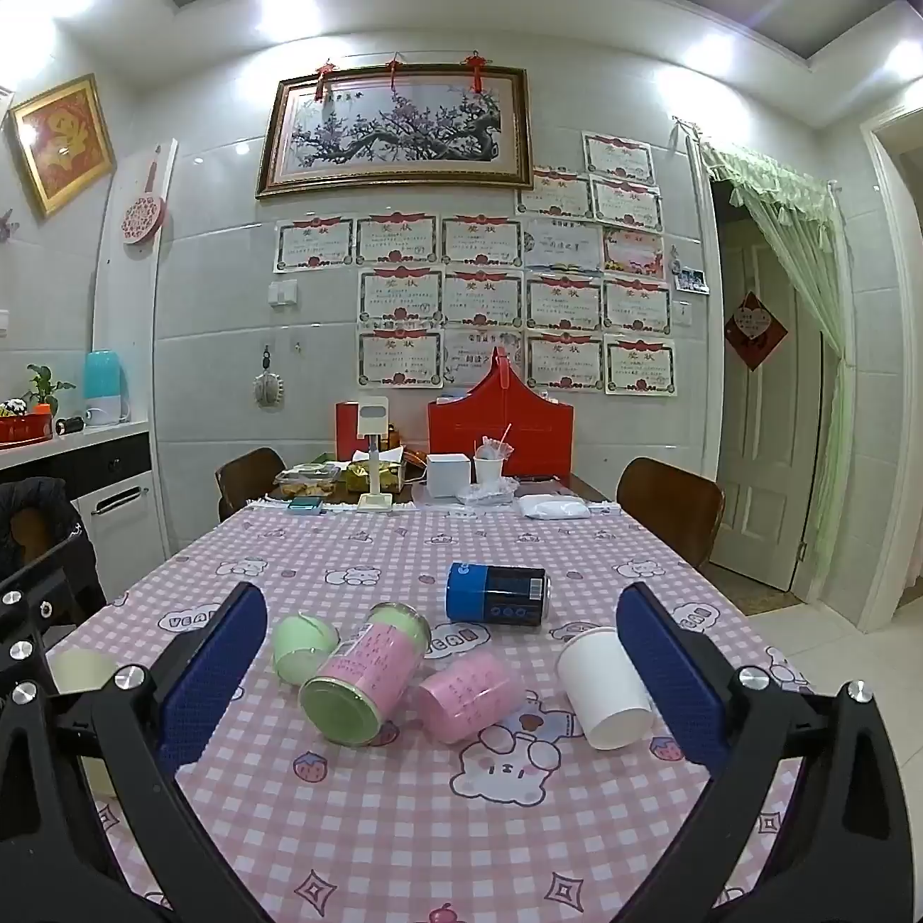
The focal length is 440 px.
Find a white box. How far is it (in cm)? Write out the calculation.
Pixel: (447, 474)
Edges: (426, 477), (471, 477)
Size in pixels = 471 - 426 = 45 px
Physical size ≈ 10.7 cm
Distance from the camera = focal length * physical size / size in pixels = 440 * 10.7 / 45 = 104.6 cm
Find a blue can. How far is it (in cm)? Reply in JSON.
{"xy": [499, 593], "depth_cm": 45.8}
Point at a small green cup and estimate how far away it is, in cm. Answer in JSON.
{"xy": [300, 647], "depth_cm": 34.7}
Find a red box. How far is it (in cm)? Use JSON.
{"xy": [539, 429], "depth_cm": 122.5}
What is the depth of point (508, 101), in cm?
119.6
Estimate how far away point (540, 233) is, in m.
1.312
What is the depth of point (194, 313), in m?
1.362
